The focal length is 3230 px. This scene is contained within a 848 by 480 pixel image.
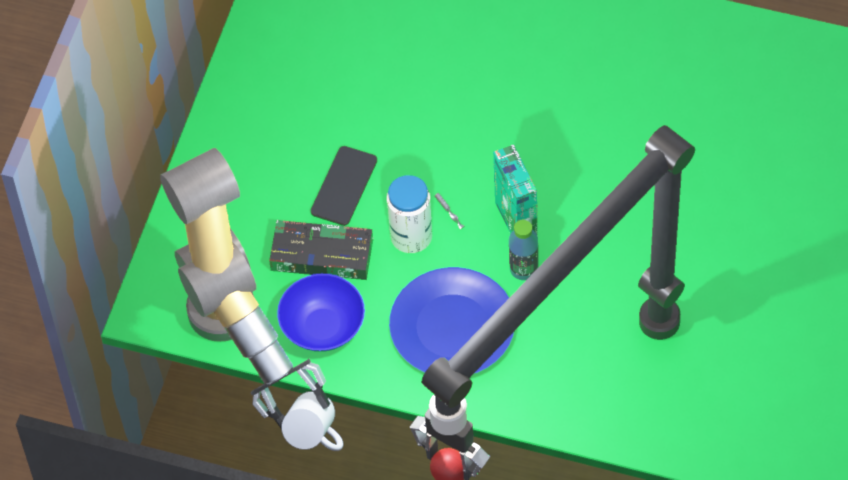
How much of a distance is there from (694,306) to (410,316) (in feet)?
1.572

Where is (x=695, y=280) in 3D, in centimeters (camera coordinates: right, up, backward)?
(46.0, -6.9, -546.8)

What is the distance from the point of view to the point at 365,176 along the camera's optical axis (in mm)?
5588

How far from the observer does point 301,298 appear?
5458mm

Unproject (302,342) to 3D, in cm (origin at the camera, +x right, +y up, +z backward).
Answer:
(-20.4, -17.2, -541.8)

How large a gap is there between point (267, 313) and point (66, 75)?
1.871ft

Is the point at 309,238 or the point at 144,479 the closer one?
the point at 144,479

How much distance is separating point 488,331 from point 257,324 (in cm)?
47.4

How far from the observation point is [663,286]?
17.328 ft

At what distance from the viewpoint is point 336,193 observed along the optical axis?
557.2 centimetres

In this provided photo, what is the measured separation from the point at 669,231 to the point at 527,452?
112.7 centimetres

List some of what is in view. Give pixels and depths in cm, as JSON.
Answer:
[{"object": "bowl", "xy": [321, 312], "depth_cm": 545.9}, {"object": "jar", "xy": [409, 214], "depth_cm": 540.2}]

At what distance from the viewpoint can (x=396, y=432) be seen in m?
6.193

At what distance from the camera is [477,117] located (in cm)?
565.0

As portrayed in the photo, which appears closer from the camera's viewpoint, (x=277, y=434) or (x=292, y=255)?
(x=292, y=255)

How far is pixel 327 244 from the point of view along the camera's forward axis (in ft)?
18.009

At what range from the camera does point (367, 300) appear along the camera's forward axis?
5.472 metres

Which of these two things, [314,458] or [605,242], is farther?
[314,458]
